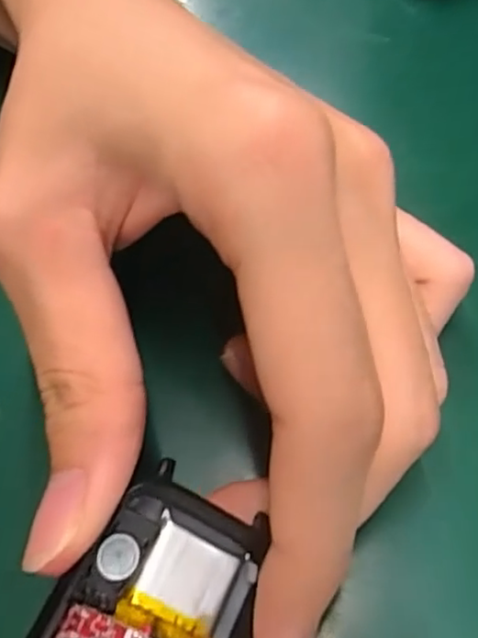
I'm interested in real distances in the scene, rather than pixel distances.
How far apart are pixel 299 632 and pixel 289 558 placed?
0.01m

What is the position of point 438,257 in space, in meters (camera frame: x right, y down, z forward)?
(0.048, -0.015, 0.146)

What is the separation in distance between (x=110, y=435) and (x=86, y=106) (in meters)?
0.07

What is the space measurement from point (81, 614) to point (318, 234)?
76 mm

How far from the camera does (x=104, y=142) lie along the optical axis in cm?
11.9

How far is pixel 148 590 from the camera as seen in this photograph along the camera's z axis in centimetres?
11.7

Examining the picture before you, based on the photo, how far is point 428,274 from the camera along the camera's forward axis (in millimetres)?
146

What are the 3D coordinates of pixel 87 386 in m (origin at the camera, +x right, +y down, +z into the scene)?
(-0.027, 0.012, 0.115)

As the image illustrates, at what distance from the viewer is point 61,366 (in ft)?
0.38

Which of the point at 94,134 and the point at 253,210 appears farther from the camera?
the point at 94,134

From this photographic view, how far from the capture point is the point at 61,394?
0.12 metres

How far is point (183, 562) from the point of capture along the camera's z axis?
0.391 ft

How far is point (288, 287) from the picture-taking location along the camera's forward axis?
99mm

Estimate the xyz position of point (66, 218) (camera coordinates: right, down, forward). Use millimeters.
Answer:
(-34, -20, 120)

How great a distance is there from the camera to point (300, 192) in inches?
3.88

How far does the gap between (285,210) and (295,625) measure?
0.07m

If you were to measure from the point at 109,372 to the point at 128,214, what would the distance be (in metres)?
0.03

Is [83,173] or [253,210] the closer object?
[253,210]

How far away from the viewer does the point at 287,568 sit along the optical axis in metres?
0.11
